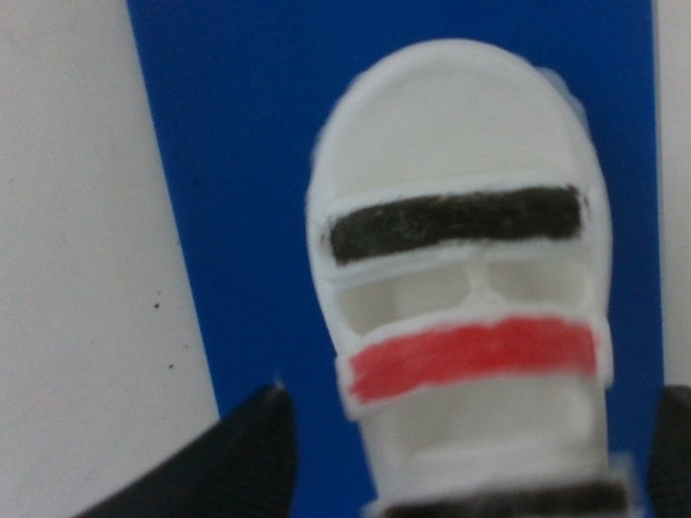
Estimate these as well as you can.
[INFO] gripper translation to the shoe: left 0.3 centimetres, up 3.3 centimetres and back 1.8 centimetres
